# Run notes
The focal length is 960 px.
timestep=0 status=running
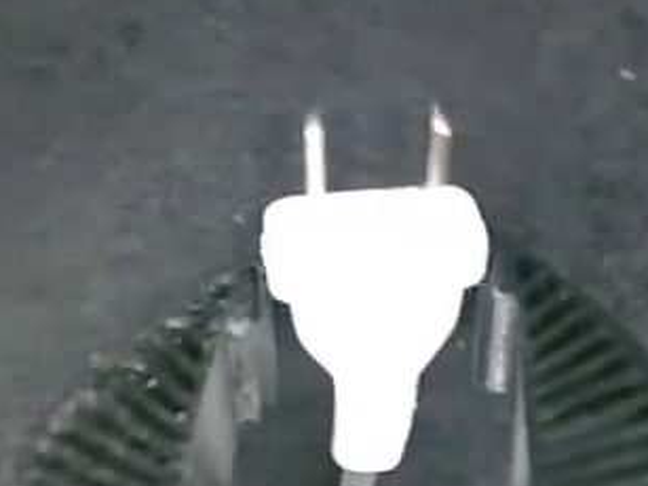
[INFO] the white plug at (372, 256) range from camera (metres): 0.11
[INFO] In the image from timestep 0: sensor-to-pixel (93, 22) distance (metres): 0.10
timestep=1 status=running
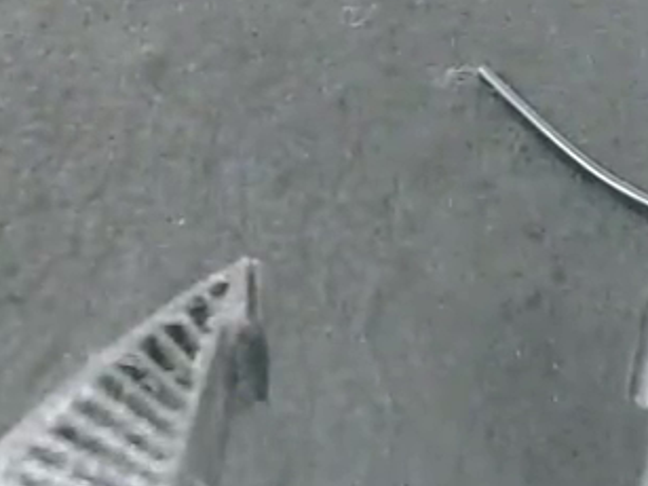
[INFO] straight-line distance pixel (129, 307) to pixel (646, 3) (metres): 0.14
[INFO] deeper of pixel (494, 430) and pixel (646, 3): pixel (646, 3)
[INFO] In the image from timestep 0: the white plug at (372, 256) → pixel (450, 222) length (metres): 0.01
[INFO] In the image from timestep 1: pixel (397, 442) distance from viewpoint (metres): 0.19
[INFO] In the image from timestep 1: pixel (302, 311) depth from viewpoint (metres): 0.20
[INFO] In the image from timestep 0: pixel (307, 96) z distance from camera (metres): 0.11
